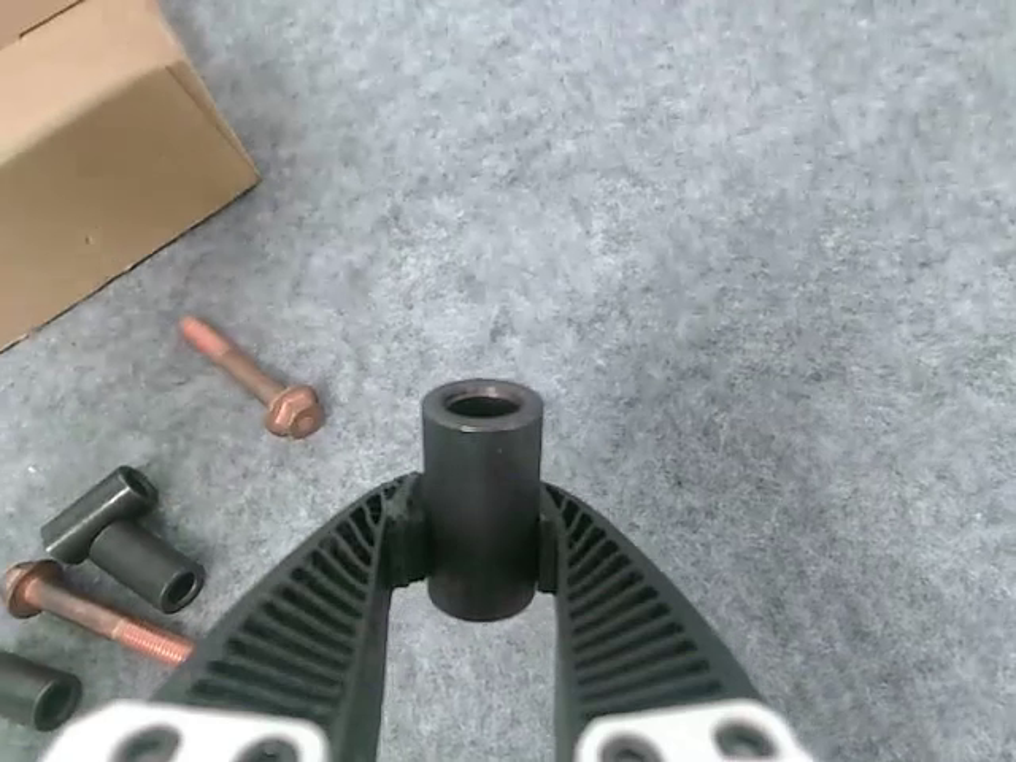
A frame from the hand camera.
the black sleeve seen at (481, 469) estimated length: 39 millimetres
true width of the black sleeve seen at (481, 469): 18 millimetres
